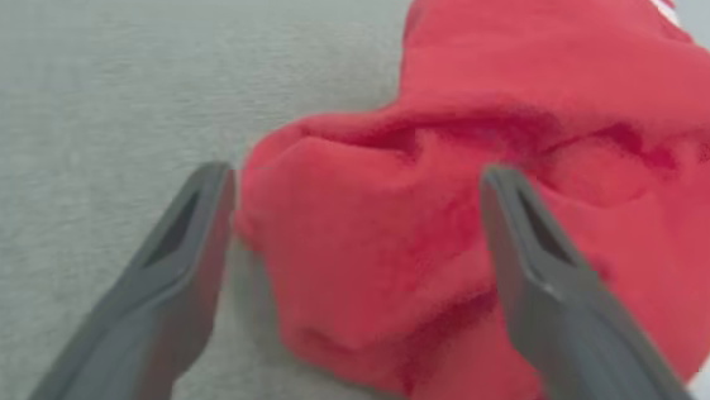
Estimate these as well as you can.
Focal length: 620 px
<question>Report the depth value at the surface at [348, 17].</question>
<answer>14.3 inches</answer>
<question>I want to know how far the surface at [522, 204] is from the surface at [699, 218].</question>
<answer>3.4 inches</answer>
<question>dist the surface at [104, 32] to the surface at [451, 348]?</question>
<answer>8.2 inches</answer>
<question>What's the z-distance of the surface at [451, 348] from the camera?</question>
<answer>6.0 inches</answer>
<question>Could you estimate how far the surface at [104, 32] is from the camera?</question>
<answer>10.4 inches</answer>
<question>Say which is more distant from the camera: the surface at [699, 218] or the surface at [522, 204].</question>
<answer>The surface at [699, 218]</answer>
